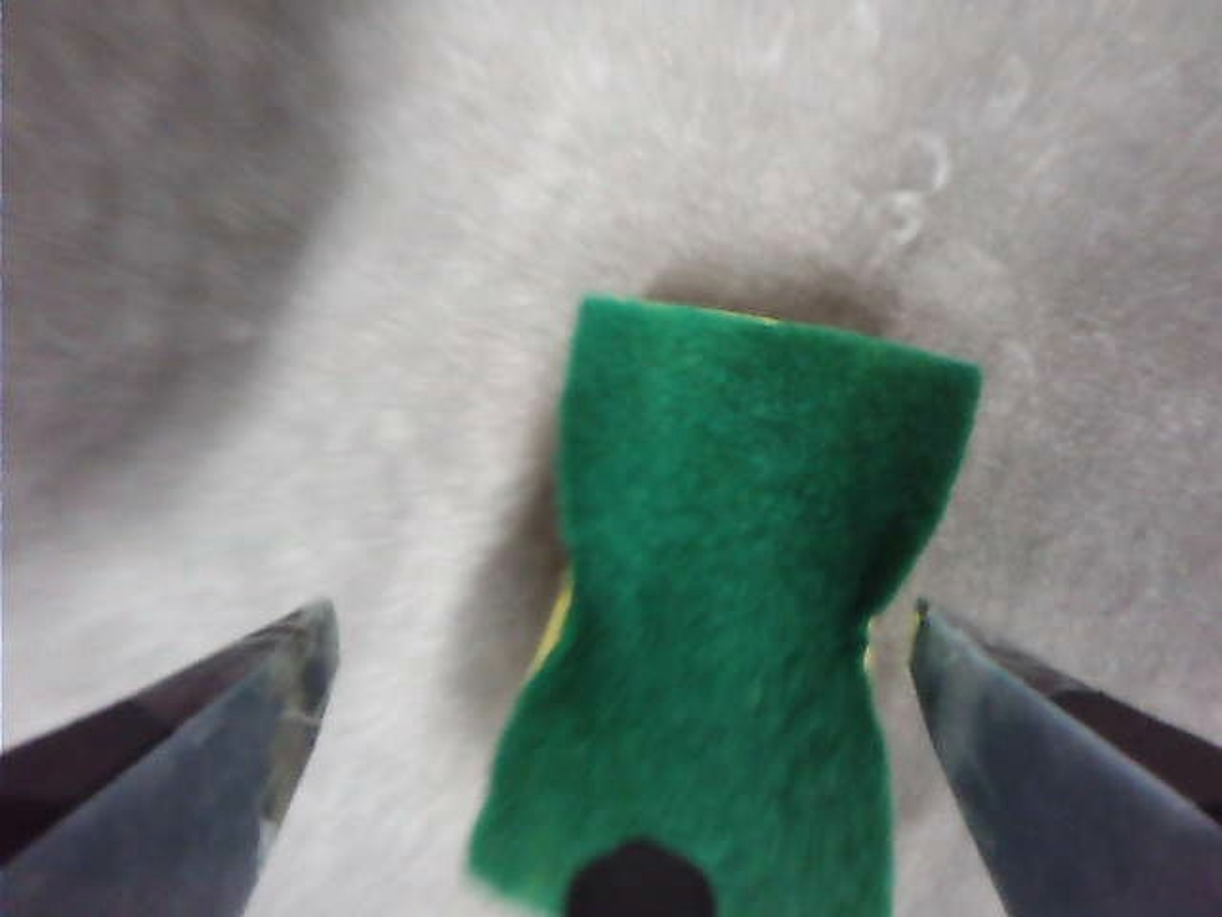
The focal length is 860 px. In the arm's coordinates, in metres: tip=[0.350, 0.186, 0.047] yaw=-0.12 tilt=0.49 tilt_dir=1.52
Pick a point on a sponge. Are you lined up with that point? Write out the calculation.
Sponge: at (757, 467)
Going straight down, the gripper lands at: (626, 619)
Gap right in the picture ≈ 0.020 m
Gap up in the picture ≈ 0.025 m
Picture right, in the arm's axes = (cos(yaw), sin(yaw)) = (cos(-0.12), sin(-0.12)) = (0.993, -0.120)
Picture up, in the arm's axes = (-sin(yaw), cos(yaw)) = (0.120, 0.993)
Move = gap right × picture right + gap up × picture up = 0.020 × (0.993, -0.120) + 0.025 × (0.120, 0.993) = (0.023, 0.022) m
Goal = tip + move = (0.350, 0.186) + (0.023, 0.022) = (0.373, 0.208) m
Distance to move = √(0.023² + 0.022²) = 0.032 m
Lined up (within 0.02 m)? 0.032 ≥ 0.02, so no
